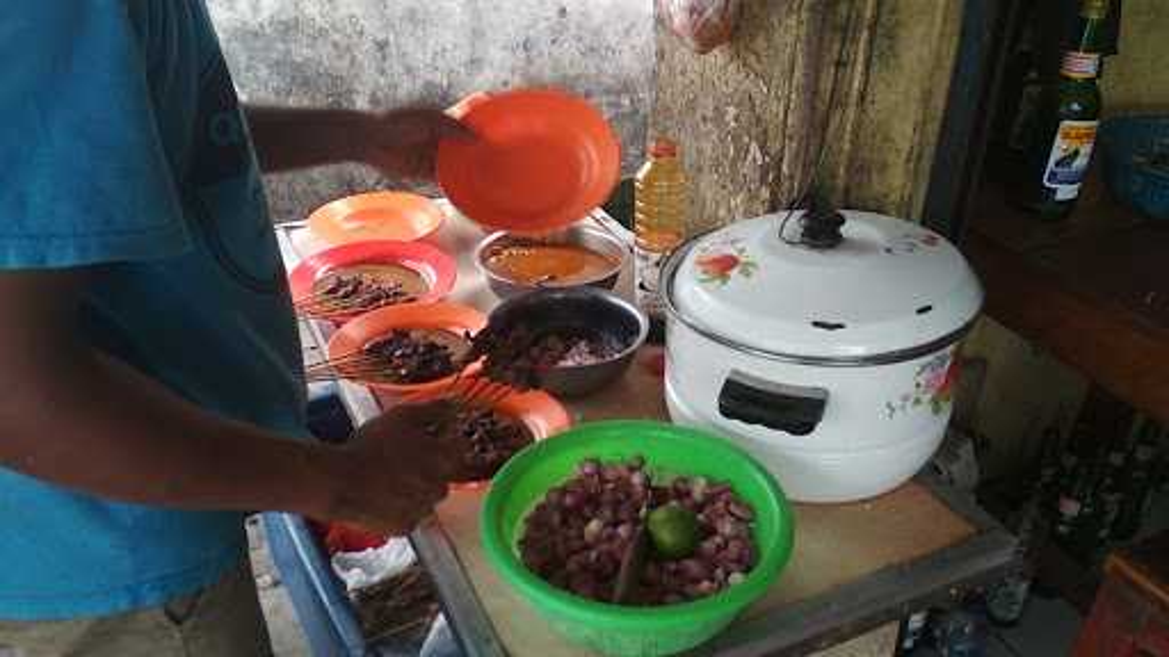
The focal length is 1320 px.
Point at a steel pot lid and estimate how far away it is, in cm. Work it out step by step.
Position in the image: (825, 288)
Edge pixels: (663, 281), (980, 295)
Apparent span = √((980 − 663)² + (295 − 281)²) = 317 px
True span ≈ 30.9 cm
Distance from the camera = focal length × true span / apparent span = 1320 × 30.9 / 317 = 128.7 cm
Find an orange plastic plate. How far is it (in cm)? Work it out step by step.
Position in the image: (530, 163)
Edge pixels: (439, 176), (619, 147)
Apparent span = √((619 − 439)² + (176 − 147)²) = 182 px
True span ≈ 23.9 cm
Distance from the camera = focal length × true span / apparent span = 1320 × 23.9 / 182 = 173.3 cm
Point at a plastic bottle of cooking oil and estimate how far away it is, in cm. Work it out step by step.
Position in the image: (658, 224)
Edge pixels: (651, 341), (665, 140)
Apparent span = √((665 − 651)² + (341 − 140)²) = 201 px
True span ≈ 25.7 cm
Distance from the camera = focal length × true span / apparent span = 1320 × 25.7 / 201 = 168.8 cm
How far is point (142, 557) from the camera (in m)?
1.22
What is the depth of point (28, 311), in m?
0.99
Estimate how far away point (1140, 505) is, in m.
2.18
